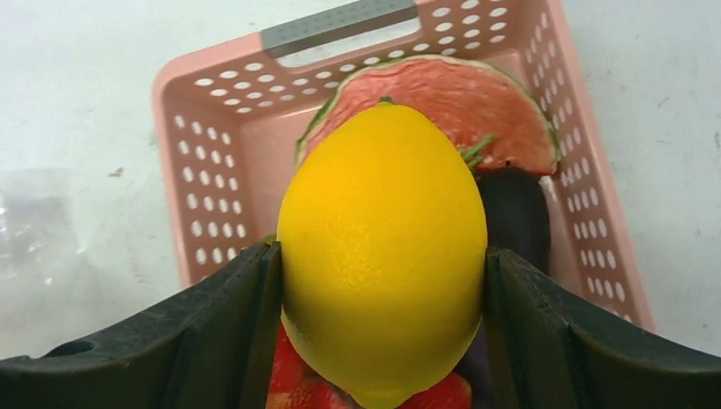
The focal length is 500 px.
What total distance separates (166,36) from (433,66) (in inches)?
8.02

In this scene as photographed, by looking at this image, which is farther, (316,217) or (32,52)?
(32,52)

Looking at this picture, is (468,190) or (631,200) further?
(631,200)

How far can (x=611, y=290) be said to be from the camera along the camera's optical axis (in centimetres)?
22.7

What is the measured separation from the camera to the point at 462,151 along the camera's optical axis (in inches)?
10.64

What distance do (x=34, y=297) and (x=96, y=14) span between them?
207 mm

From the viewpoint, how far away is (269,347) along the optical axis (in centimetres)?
13.2

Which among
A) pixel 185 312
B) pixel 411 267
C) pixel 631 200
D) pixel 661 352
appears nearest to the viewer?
pixel 661 352

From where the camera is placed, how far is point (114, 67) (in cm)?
36.6

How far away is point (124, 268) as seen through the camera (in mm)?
350

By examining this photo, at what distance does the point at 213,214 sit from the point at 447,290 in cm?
19.3

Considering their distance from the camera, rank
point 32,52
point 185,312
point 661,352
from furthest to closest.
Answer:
point 32,52, point 185,312, point 661,352

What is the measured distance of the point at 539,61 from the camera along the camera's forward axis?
26.0 centimetres

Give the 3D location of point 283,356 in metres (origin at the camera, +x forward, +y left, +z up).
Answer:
(0.224, 0.034, -0.067)

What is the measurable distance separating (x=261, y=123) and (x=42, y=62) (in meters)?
0.183

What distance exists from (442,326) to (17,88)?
394 mm

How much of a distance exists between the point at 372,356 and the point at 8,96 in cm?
38.8

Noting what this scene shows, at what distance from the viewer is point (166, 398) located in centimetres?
7.3

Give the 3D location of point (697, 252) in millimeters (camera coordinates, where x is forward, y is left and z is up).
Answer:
(272, -192, -27)

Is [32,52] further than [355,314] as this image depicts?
Yes

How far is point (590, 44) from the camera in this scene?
29.4 cm

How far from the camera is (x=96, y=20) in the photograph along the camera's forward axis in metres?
0.373

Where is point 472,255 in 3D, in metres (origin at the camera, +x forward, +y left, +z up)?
(0.129, -0.029, -0.013)
